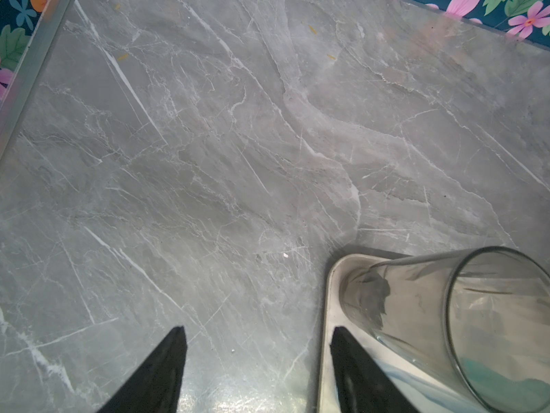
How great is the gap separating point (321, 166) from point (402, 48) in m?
0.23

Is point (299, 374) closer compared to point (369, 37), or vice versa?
point (299, 374)

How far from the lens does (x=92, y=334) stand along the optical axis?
20.5 cm

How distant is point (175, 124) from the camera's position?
26.3cm

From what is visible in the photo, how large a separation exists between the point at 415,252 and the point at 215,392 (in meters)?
0.27

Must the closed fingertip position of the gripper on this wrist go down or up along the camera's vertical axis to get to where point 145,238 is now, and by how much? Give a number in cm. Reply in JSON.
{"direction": "up", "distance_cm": 2.1}

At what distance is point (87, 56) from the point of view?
0.26 meters

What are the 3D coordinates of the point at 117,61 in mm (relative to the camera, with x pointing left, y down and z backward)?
(186, -160, -263)

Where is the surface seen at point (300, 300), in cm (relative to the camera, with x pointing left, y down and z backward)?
(-2.6, 9.6, -25.2)

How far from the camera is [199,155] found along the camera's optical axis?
261 mm

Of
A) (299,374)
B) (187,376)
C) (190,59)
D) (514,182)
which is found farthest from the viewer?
(514,182)

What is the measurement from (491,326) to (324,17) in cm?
38.4

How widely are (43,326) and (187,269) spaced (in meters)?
0.13

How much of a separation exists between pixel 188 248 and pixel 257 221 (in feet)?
0.26

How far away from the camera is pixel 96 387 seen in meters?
0.20

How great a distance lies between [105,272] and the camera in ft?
0.71

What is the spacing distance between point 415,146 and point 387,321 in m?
0.24

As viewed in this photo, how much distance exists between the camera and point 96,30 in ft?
0.87

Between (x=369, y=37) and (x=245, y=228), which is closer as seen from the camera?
(x=245, y=228)

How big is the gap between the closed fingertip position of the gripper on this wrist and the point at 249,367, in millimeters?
167

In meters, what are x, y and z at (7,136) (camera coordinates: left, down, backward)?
(0.280, -0.069, -0.225)

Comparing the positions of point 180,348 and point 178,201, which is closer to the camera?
point 180,348

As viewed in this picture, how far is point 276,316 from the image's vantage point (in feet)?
0.80

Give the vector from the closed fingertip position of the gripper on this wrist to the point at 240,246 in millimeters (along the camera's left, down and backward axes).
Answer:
(32, -11, -157)

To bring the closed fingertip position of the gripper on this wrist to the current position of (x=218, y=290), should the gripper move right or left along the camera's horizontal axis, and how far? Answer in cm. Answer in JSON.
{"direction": "left", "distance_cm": 5.2}

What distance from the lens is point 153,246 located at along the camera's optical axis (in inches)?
9.11

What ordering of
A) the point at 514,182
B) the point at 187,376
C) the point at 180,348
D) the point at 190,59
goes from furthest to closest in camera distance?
the point at 514,182
the point at 190,59
the point at 187,376
the point at 180,348
